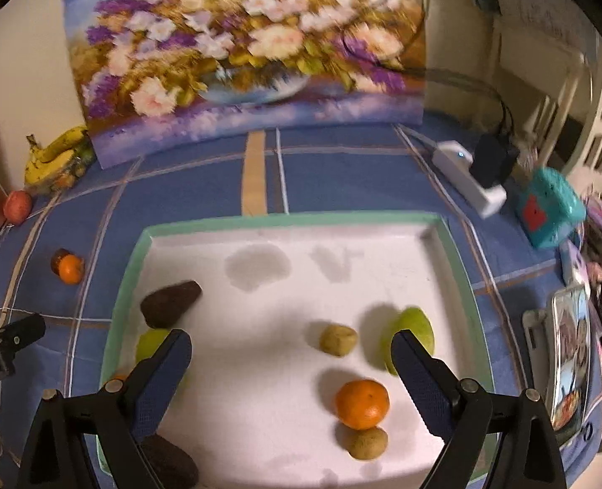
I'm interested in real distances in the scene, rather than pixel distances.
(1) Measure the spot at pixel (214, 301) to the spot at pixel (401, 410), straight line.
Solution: 175 mm
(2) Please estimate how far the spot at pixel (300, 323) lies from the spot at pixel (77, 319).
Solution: 243 mm
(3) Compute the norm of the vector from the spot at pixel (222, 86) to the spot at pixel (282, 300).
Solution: 322 mm
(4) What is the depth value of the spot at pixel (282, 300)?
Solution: 206 mm
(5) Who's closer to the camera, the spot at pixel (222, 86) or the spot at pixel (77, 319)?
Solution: the spot at pixel (77, 319)
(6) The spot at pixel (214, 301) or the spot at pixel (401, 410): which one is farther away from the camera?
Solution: the spot at pixel (214, 301)
